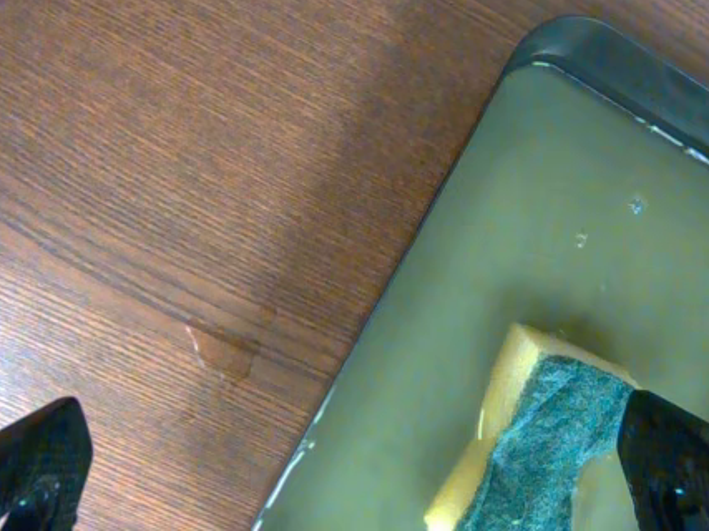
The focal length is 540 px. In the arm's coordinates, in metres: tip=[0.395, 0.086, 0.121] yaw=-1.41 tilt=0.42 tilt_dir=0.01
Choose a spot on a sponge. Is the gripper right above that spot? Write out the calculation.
Sponge: at (558, 390)
Where the gripper would land: (335, 301)
Error right in the picture ≈ 0.084 m
Error up in the picture ≈ -0.029 m
Picture right, in the arm's axes = (cos(yaw), sin(yaw)) = (cos(-1.41), sin(-1.41)) = (0.160, -0.987)
Picture up, in the arm's axes = (-sin(yaw), cos(yaw)) = (0.987, 0.160)
Move = error right * picture right + error up * picture up = 0.084 * (0.160, -0.987) + (-0.029) * (0.987, 0.160) = (-0.015, -0.088) m
Target = tip + move = (0.395, 0.086) + (-0.015, -0.088) = (0.380, -0.002) m
Length of the move = sqrt((-0.015)^2 + (-0.088)^2) = 0.089 m
Lined up (within 0.02 m)? 0.089 >= 0.02, so no
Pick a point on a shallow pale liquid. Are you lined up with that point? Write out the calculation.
Shallow pale liquid: at (591, 239)
Where the gripper would land: (335, 301)
Error right in the picture ≈ 0.109 m
Error up in the picture ≈ 0.027 m
Picture right, in the arm's axes = (cos(yaw), sin(yaw)) = (cos(-1.41), sin(-1.41)) = (0.160, -0.987)
Picture up, in the arm's axes = (-sin(yaw), cos(yaw)) = (0.987, 0.160)
Move = error right * picture right + error up * picture up = 0.109 * (0.160, -0.987) + 0.027 * (0.987, 0.160) = (0.044, -0.103) m
Target = tip + move = (0.395, 0.086) + (0.044, -0.103) = (0.439, -0.017) m
Length of the move = sqrt(0.044^2 + (-0.103)^2) = 0.112 m
Lined up (within 0.02 m)? 0.112 >= 0.02, so no
